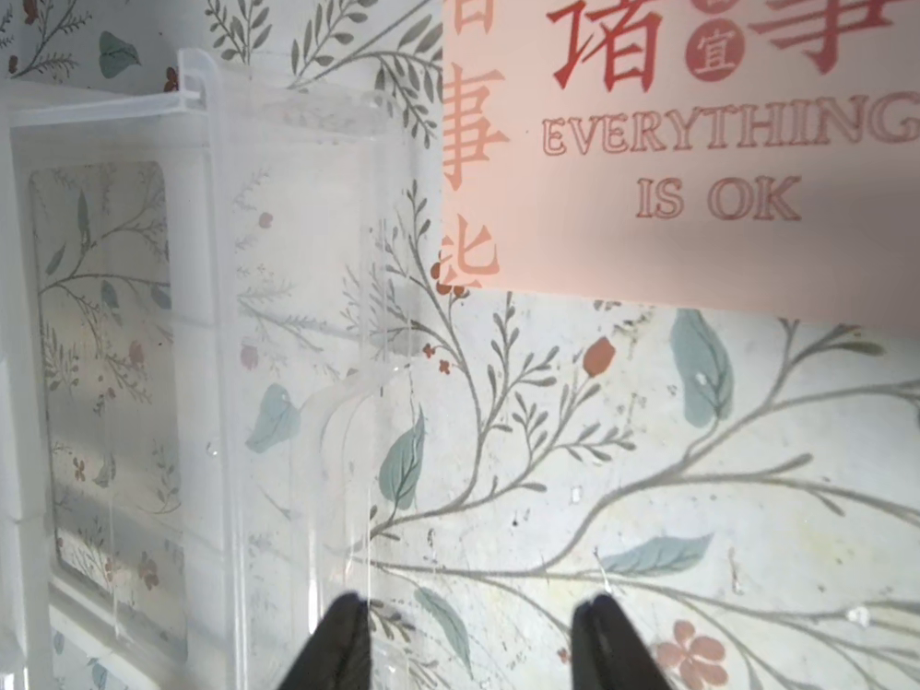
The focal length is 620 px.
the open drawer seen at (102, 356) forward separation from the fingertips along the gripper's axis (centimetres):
17.4
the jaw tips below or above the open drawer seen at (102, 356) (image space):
below
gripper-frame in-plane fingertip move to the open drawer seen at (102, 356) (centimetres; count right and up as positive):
(-17.4, -6.9)
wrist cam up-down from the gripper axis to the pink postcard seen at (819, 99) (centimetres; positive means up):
6.3
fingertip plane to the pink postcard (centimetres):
6.2
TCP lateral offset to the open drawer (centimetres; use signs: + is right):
-17.4
